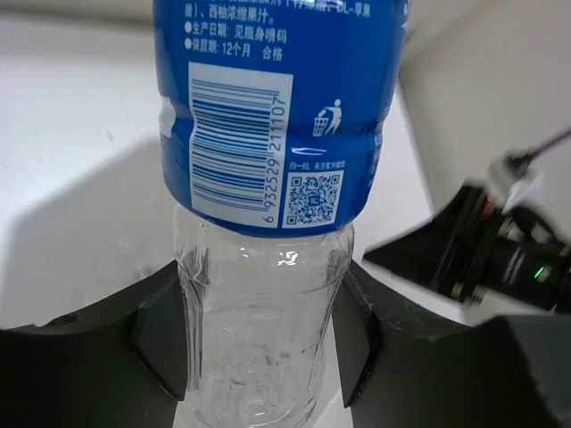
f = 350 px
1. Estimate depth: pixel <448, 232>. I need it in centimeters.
30.9 cm
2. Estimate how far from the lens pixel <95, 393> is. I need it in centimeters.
6.3 cm
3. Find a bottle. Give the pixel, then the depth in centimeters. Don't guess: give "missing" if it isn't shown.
<268, 214>, 7.8 cm
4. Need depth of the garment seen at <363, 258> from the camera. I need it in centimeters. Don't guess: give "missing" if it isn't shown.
missing
